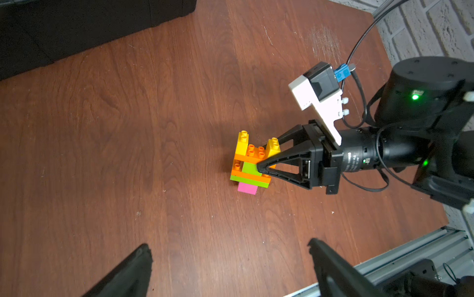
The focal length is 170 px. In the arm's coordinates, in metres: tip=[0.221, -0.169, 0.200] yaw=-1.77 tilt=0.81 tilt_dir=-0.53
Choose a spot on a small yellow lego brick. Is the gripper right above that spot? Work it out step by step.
Small yellow lego brick: at (242, 141)
Going straight down, the gripper lands at: (195, 220)
Error right in the image ≈ 0.059 m
Error up in the image ≈ 0.109 m
Image right, in the arm's axes = (cos(yaw), sin(yaw)) = (cos(-1.77), sin(-1.77)) = (-0.198, -0.980)
Image up, in the arm's axes = (-sin(yaw), cos(yaw)) = (0.980, -0.198)
Move = error right × image right + error up × image up = 0.059 × (-0.198, -0.980) + 0.109 × (0.980, -0.198) = (0.095, -0.079) m
New position = tip + move = (0.221, -0.169) + (0.095, -0.079) = (0.316, -0.248) m
Distance to move = √(0.095² + (-0.079)²) = 0.124 m
Lined up (within 0.02 m)? 0.124 ≥ 0.02, so no
